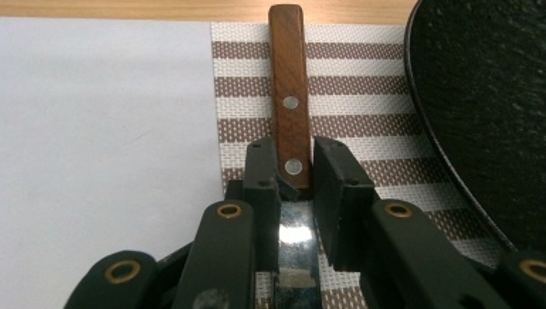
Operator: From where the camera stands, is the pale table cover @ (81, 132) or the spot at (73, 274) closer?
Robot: spot at (73, 274)
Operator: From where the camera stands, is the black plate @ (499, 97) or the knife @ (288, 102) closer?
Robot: knife
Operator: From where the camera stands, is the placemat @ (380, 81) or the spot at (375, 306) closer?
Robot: spot at (375, 306)
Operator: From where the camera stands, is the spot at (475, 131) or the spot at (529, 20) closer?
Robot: spot at (475, 131)
